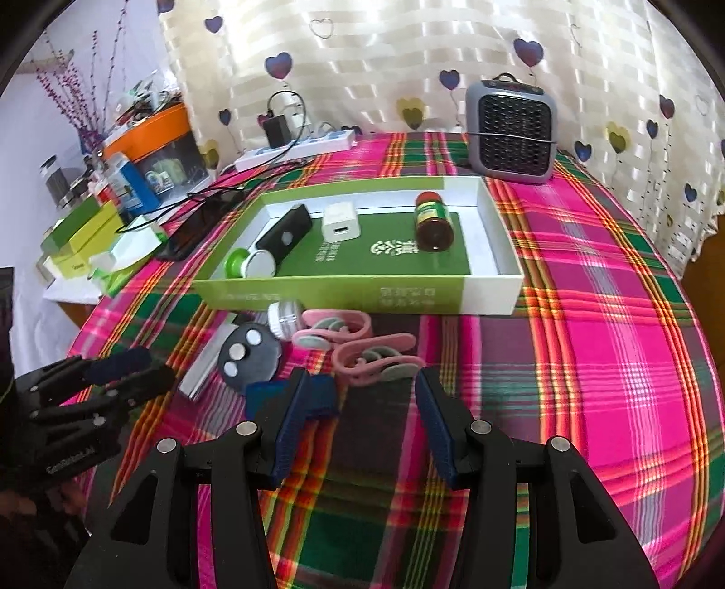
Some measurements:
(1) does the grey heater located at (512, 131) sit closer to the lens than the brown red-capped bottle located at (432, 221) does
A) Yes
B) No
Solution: B
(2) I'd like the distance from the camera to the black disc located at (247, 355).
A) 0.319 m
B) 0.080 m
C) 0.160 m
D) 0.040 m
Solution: C
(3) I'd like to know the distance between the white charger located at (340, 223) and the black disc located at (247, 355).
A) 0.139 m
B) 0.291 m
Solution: A
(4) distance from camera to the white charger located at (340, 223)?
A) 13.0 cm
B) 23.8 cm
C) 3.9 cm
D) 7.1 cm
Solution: B
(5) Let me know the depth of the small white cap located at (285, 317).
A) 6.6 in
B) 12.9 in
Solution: A
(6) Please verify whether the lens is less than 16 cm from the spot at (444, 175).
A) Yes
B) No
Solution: B
